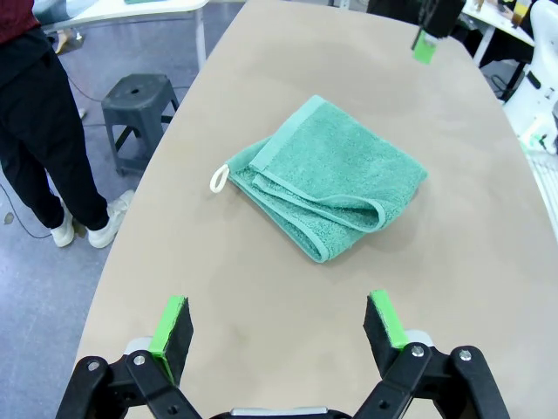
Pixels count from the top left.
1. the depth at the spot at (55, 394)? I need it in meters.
0.88 m
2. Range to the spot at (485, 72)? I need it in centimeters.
217 cm
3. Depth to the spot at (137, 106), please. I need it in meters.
1.12 m
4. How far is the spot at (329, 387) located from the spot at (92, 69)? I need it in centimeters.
268 cm
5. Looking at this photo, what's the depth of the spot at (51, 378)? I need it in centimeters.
91 cm
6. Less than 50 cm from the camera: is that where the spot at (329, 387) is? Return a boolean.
true
